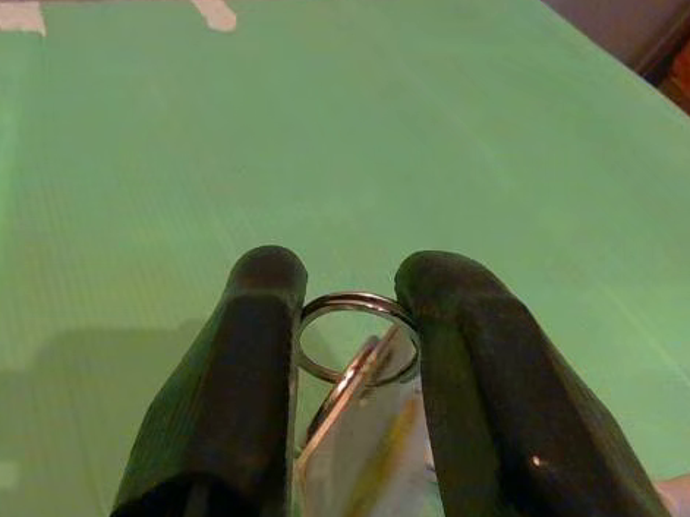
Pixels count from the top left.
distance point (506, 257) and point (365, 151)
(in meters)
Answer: 0.072 m
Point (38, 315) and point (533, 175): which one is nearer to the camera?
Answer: Point (38, 315)
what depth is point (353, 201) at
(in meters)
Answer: 0.233 m
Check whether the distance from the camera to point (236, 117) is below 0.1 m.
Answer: Nope
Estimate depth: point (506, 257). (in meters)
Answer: 0.237 m
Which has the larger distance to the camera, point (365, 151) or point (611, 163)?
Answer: Point (611, 163)
